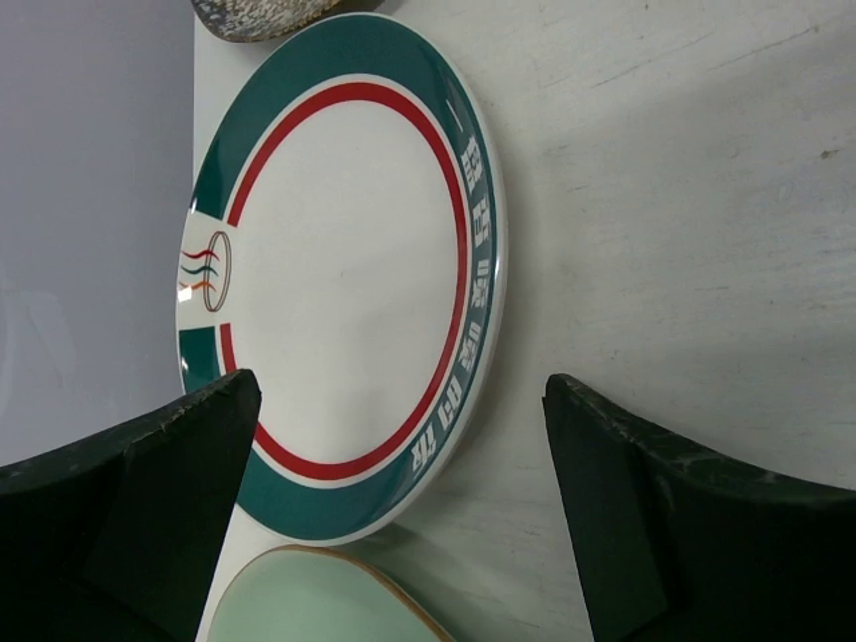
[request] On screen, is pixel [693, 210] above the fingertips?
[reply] yes
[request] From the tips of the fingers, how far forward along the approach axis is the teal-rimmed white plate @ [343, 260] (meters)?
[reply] about 0.072 m
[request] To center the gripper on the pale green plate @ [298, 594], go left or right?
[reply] left
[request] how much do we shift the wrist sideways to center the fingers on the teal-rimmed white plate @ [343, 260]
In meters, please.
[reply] left: 0.025 m
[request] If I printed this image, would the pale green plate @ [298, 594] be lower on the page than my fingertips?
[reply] yes
